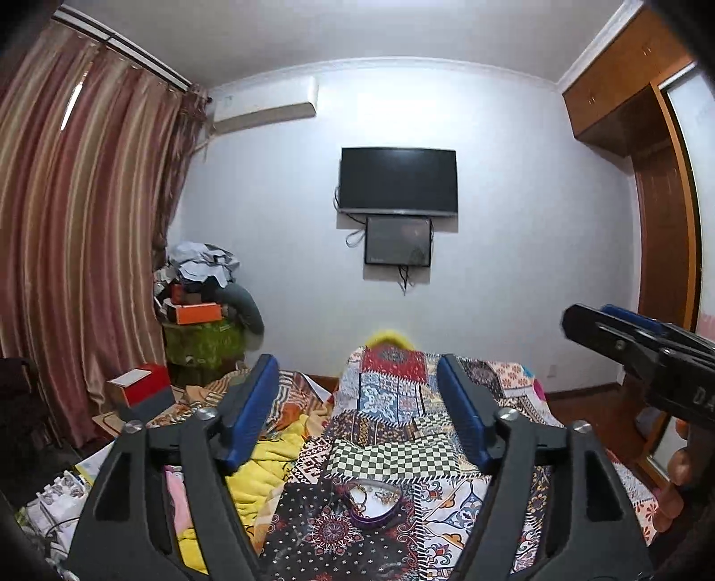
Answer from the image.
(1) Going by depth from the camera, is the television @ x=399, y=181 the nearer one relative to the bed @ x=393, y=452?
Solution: no
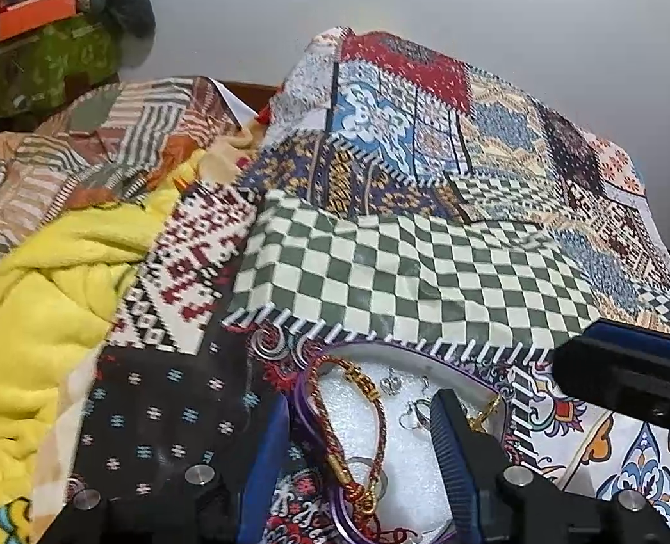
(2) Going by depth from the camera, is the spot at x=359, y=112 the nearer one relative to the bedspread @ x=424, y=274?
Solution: no
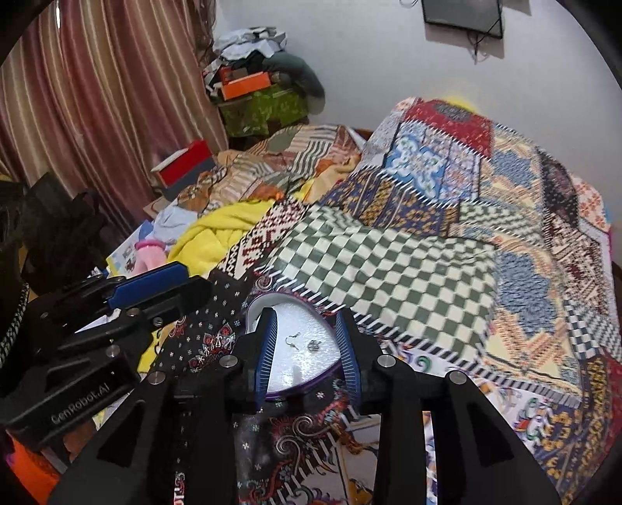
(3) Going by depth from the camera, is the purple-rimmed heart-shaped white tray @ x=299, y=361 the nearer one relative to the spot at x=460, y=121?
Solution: yes
